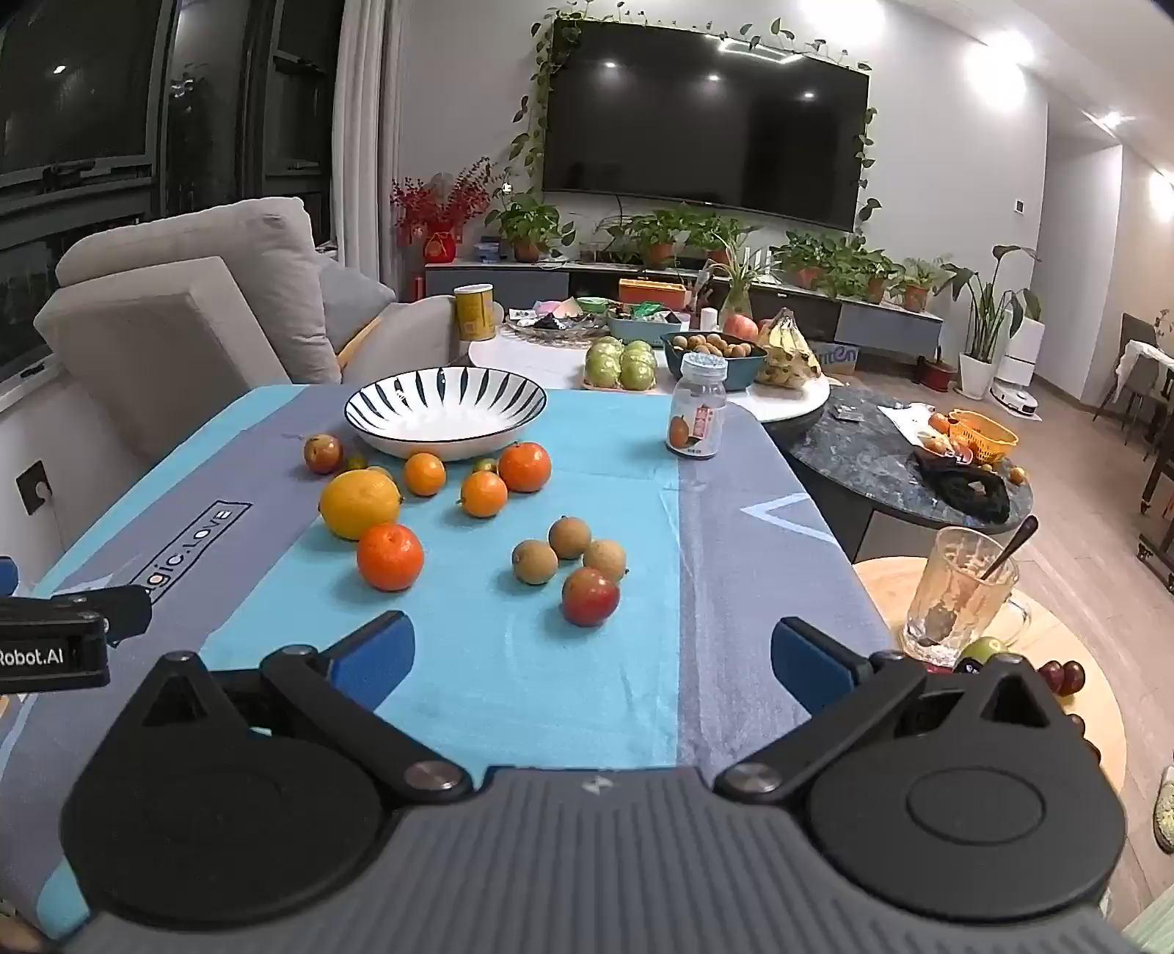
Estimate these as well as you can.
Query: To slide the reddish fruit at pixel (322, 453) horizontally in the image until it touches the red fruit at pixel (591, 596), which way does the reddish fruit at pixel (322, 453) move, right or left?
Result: right
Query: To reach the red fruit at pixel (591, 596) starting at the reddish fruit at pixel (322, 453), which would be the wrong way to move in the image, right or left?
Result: left
